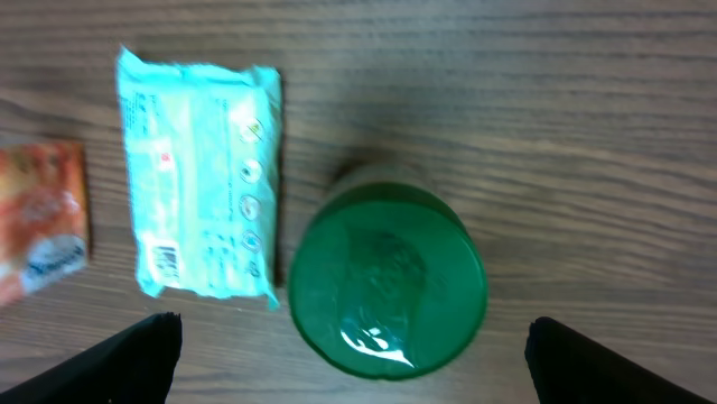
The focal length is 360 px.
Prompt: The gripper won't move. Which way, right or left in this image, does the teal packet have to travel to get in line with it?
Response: right

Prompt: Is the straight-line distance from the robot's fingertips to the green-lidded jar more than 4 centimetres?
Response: no

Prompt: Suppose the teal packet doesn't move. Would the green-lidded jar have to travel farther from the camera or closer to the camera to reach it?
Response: farther

